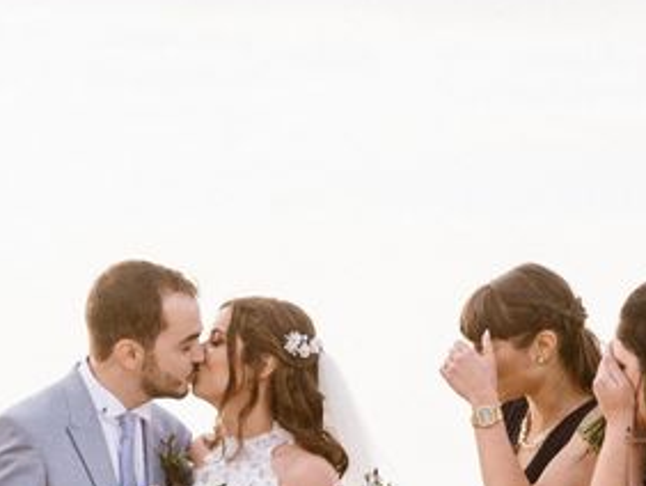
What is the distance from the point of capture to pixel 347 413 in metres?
6.68

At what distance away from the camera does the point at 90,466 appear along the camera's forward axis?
645 cm

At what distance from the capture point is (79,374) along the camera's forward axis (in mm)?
6606

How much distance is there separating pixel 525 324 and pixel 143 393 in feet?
4.00

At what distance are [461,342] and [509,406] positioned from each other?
722mm

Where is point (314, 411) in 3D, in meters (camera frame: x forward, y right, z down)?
(6.56, -0.02, 0.53)

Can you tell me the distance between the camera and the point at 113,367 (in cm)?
660

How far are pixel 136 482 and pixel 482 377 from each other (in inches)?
44.8

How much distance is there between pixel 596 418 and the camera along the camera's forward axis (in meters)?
6.41

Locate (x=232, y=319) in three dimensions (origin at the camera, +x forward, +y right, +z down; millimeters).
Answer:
(6588, -284, 241)

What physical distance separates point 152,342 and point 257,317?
34 centimetres

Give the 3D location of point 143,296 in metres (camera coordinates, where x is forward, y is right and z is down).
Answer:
(6.57, -0.56, 0.17)

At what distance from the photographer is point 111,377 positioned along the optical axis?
6596 mm

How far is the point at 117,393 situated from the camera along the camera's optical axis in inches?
260

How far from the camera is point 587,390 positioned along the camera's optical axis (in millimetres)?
6630

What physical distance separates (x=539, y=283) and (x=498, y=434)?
1.87ft

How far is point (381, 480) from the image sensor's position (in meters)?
6.38

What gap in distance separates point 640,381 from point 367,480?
924mm
